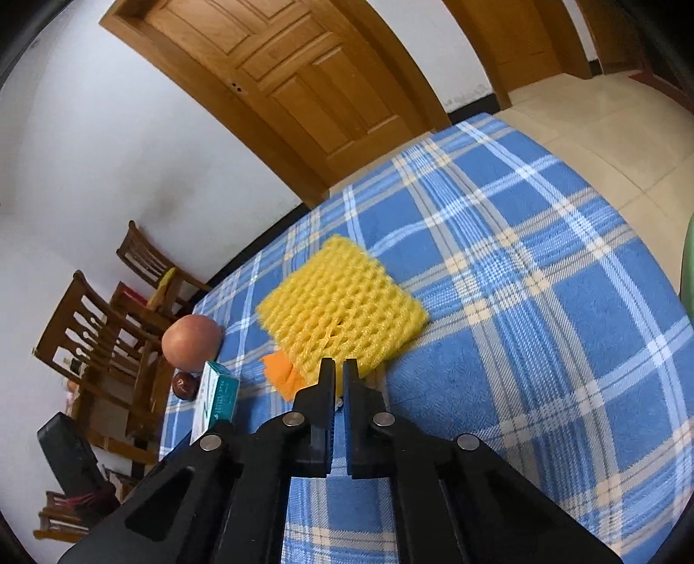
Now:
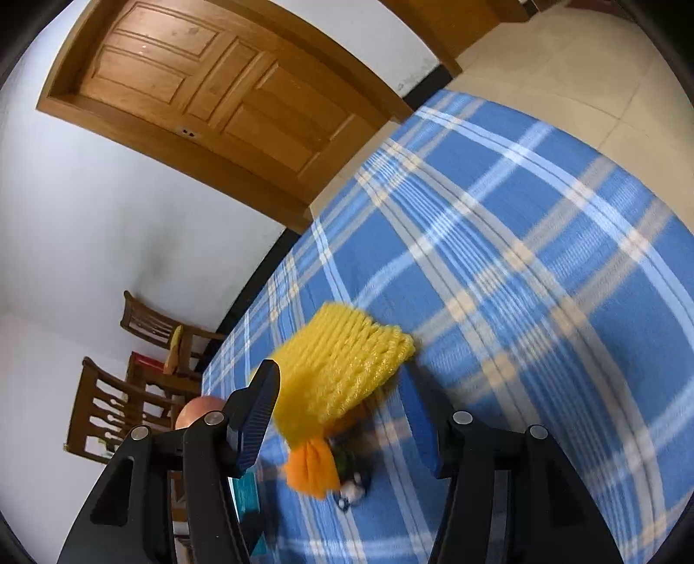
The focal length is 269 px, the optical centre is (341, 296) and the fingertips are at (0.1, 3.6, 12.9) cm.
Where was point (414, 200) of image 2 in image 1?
[437, 186]
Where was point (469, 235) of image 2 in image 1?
[474, 217]
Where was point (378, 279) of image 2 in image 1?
[394, 235]
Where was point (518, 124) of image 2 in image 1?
[535, 153]
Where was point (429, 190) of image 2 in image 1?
[451, 182]
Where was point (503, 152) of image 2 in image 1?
[515, 168]
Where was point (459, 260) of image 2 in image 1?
[462, 233]
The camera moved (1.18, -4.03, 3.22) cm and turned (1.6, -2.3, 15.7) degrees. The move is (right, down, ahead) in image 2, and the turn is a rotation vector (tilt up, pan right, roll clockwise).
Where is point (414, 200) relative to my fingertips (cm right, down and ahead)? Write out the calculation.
Same point in image 1: (437, 186)
Lens distortion: too large to triangulate
Depth ~ 16.7 cm
Right of the camera ~ 4.9 cm
Down from the camera ~ -6.4 cm
From the fingertips = (right, down, depth) - fingertips = (4.9, -6.4, 16.7) - (0.1, 3.6, 12.9) = (4.8, -10.0, 3.8) cm
Between the fingers? no
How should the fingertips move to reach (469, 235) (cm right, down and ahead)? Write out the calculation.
Same point in image 1: (474, 217)
Lens distortion: too large to triangulate
Depth ~ 12.8 cm
Right of the camera ~ 6.8 cm
Down from the camera ~ -3.2 cm
From the fingertips = (right, down, depth) - fingertips = (6.8, -3.2, 12.8) - (0.1, 3.6, 12.9) = (6.7, -6.8, -0.1) cm
Between the fingers? no
